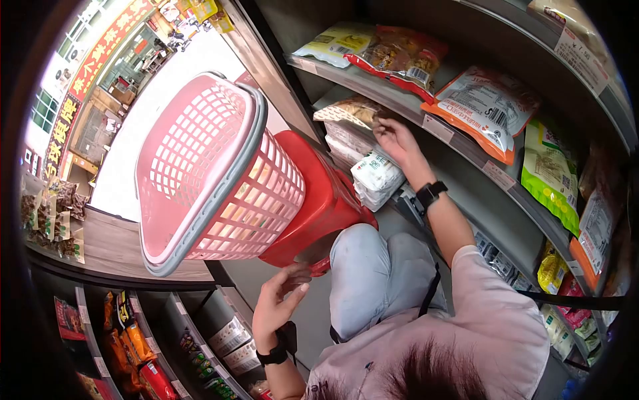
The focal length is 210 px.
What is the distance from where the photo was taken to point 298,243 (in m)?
0.49

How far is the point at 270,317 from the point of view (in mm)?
257

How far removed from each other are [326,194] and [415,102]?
256mm

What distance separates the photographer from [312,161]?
1.552ft

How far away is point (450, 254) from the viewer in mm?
311

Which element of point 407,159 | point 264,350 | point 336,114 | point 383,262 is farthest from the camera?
point 383,262

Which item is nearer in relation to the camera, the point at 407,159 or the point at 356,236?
the point at 407,159

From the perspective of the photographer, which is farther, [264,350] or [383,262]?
[383,262]

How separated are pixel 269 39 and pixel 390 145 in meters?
0.38

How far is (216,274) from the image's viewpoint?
34.61 inches

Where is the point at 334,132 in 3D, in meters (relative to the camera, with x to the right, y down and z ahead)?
(0.010, -0.220, 0.686)

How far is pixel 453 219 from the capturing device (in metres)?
0.31

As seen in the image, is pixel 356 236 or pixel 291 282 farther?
pixel 356 236

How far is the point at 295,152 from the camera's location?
0.50 m

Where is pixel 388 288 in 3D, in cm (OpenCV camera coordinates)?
(15.4, 25.2, 50.3)

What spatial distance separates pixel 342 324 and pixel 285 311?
26.3 cm

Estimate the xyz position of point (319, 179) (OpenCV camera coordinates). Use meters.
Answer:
(-0.029, -0.037, 0.456)

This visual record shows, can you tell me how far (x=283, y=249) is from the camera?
0.48m

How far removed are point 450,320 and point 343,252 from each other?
33.7cm

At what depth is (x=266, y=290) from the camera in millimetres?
276

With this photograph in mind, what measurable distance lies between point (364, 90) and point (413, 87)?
94mm

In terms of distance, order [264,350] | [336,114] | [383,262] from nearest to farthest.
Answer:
[264,350]
[336,114]
[383,262]

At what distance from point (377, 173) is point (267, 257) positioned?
36.1 centimetres
